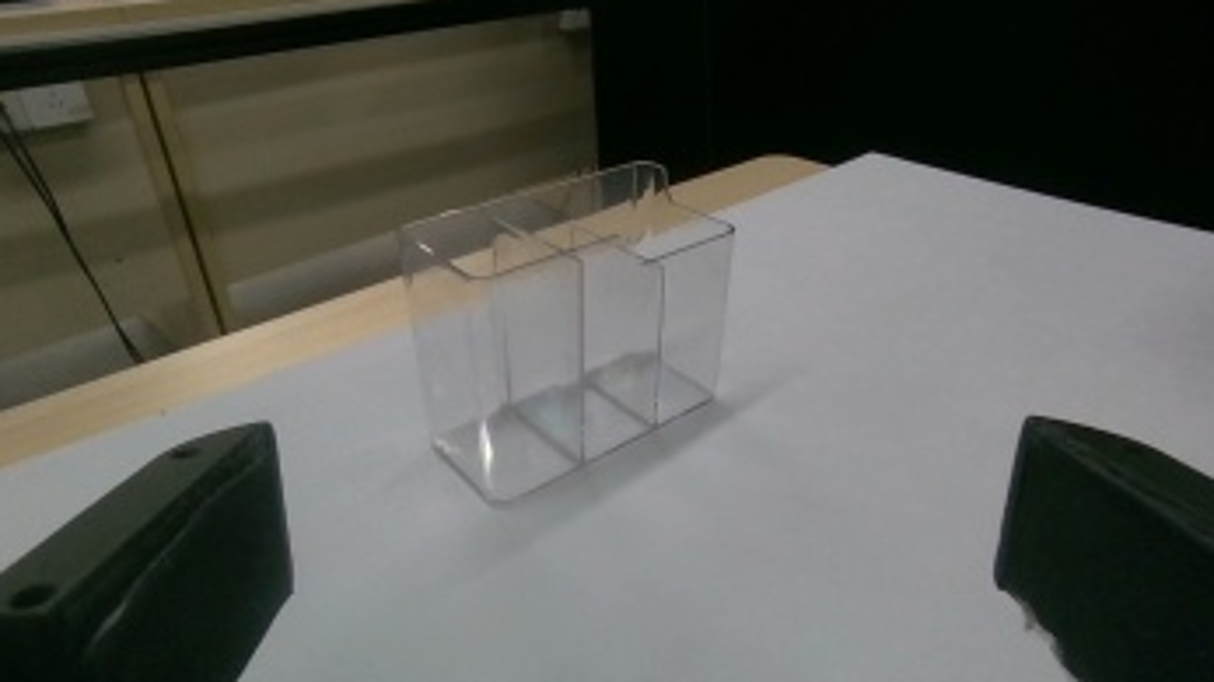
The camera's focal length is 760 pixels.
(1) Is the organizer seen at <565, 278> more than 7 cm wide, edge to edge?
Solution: yes
